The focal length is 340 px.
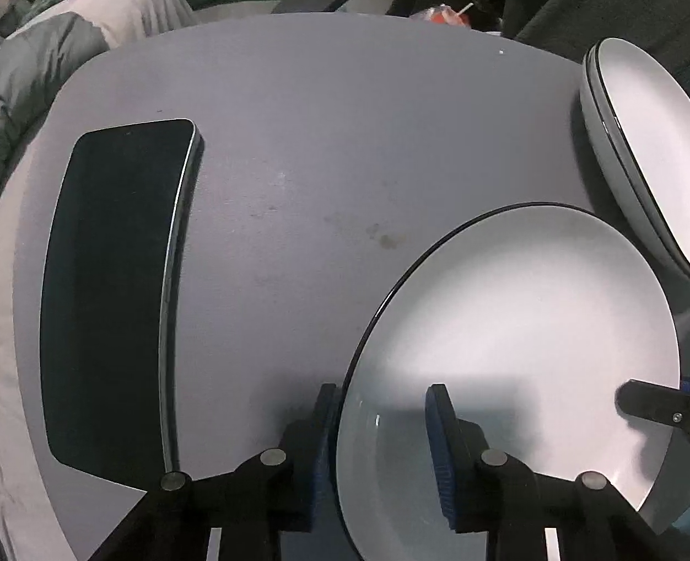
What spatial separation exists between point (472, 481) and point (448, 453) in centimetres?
1.0

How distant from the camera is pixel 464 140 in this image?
13.0cm

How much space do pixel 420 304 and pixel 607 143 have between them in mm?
117

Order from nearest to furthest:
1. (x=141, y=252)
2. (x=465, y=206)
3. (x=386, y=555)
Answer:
(x=386, y=555), (x=141, y=252), (x=465, y=206)

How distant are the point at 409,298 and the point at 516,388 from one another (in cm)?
6.0

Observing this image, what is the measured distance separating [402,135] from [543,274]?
3.12 inches

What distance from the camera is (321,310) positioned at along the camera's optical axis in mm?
115

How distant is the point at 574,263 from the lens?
11.4 cm

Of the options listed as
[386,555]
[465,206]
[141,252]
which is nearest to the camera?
[386,555]

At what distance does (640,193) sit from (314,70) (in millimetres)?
153

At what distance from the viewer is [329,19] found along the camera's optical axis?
0.435 ft

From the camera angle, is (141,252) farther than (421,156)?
No

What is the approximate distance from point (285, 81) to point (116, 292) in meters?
0.107

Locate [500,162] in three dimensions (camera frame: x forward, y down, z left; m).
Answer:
(0.131, -0.054, -0.067)

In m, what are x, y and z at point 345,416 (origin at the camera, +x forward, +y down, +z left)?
(0.095, 0.041, 0.000)

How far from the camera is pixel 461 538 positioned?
0.310ft

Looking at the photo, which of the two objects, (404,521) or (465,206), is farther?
(465,206)

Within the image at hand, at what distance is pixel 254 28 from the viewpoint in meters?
0.127

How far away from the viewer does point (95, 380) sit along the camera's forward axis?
9.6 centimetres

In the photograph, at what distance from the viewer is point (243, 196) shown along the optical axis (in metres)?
0.117

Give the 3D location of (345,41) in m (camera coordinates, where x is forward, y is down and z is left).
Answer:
(0.131, -0.115, 0.003)

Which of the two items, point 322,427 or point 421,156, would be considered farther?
point 421,156

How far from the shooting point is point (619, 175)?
0.356ft
